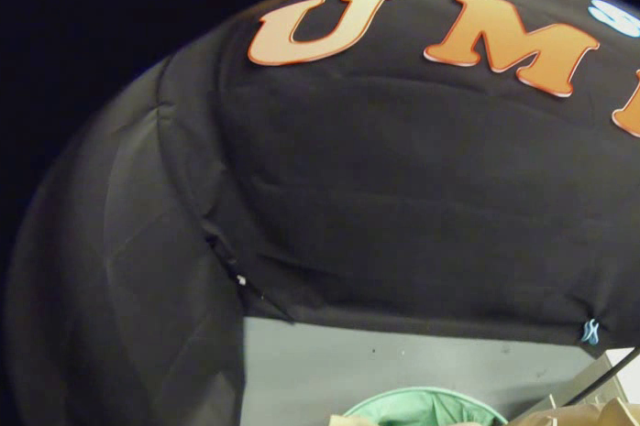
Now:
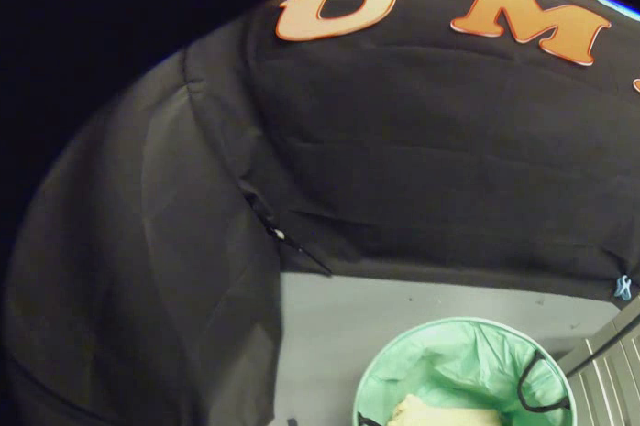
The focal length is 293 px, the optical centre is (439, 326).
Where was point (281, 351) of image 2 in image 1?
[244, 399]
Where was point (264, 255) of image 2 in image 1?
[226, 301]
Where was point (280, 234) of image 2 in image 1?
[242, 280]
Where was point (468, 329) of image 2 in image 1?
[426, 397]
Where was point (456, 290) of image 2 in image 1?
[420, 339]
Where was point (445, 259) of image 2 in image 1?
[408, 308]
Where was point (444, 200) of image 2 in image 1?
[407, 249]
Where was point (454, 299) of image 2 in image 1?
[418, 348]
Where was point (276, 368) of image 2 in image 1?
[239, 415]
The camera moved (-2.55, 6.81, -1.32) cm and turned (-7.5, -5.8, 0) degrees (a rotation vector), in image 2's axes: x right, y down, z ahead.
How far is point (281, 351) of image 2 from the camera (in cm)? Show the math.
In image 1: (244, 399)
Lens distortion: too large to triangulate
Depth ≈ 93.7 cm
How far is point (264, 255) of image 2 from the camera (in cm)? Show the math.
In image 1: (226, 301)
Lens distortion: too large to triangulate
Depth ≈ 83.1 cm
